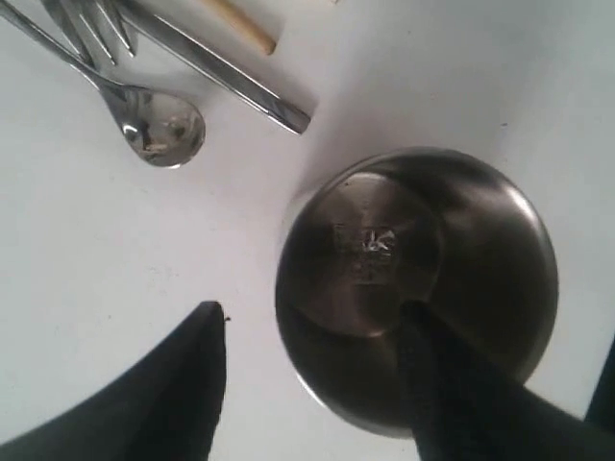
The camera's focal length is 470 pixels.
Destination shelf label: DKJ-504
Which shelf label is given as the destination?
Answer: The destination shelf label is DKJ-504.
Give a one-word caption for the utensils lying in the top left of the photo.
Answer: Cutlery
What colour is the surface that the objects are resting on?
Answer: The surface is white.
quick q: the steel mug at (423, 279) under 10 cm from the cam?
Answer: no
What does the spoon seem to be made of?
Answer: The spoon seems to be made of shiny metal.
